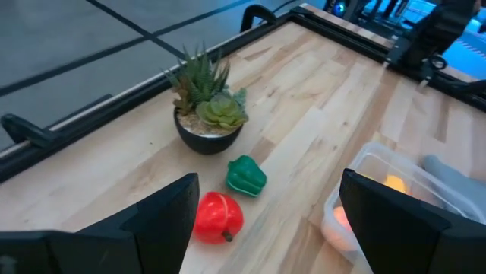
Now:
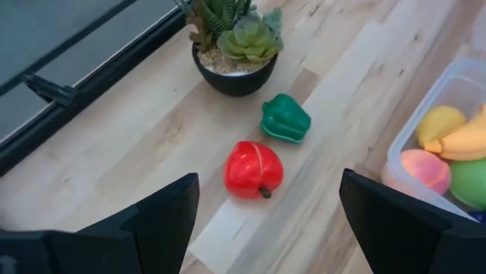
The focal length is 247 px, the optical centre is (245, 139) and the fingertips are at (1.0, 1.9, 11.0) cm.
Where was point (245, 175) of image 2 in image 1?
[212, 220]
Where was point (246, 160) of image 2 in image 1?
[213, 207]
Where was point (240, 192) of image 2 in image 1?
[206, 235]
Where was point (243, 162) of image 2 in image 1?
[210, 209]
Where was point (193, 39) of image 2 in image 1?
[175, 104]
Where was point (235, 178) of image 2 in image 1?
[202, 222]
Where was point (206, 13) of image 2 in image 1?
[191, 87]
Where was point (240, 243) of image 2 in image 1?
out of view
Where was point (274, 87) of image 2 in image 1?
[238, 150]
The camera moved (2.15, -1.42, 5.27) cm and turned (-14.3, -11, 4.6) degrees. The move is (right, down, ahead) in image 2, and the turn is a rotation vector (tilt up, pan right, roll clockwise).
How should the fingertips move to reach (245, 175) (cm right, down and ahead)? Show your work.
Same point in image 1: (212, 220)
Lens distortion: small
Corrected for the turn = (212, 220) rotated by (14.3, 11, -4.6) degrees = (264, 156)
Shift in x = 264 - 245 = 19 px
Pixels from centre = 264 - 245 = 19 px
Depth = (focal length * move right - pixels from centre * move ahead) / shift = (247 * 2.15 - 19 * 5.27) / 19 = (531.05 - 100.13) / 19 = 430.92 / 19 = 22.7 cm
Right of the camera = (x - centre x) * depth / focal length = (245 - 245) * 22.7 / 247 = 0.0 cm
Down from the camera = (y - centre y) * depth / focal length = (175 - 139) * 22.7 / 247 = 3.3 cm
From the fingertips = (right, down, depth) - fingertips = (0.0, 3.3, 22.7) - (1.0, 1.9, 11.0) = (-1.0, 1.4, 11.7) cm
Is that point where the fingertips would close? no
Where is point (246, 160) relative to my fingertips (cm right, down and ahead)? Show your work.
Same point in image 1: (213, 207)
Lens distortion: small
Corrected for the turn = (213, 207) rotated by (14.3, 11, -4.6) degrees = (264, 144)
Shift in x = 264 - 246 = 18 px
Pixels from centre = 264 - 245 = 19 px
Depth = (focal length * move right - pixels from centre * move ahead) / shift = (247 * 2.15 - 19 * 5.27) / 18 = (531.05 - 100.13) / 18 = 430.92 / 18 = 23.9 cm
Right of the camera = (x - centre x) * depth / focal length = (246 - 245) * 23.9 / 247 = 0.1 cm
Down from the camera = (y - centre y) * depth / focal length = (160 - 139) * 23.9 / 247 = 2.0 cm
From the fingertips = (right, down, depth) - fingertips = (0.1, 2.0, 23.9) - (1.0, 1.9, 11.0) = (-0.9, 0.1, 12.9) cm
Is that point where the fingertips would close? no
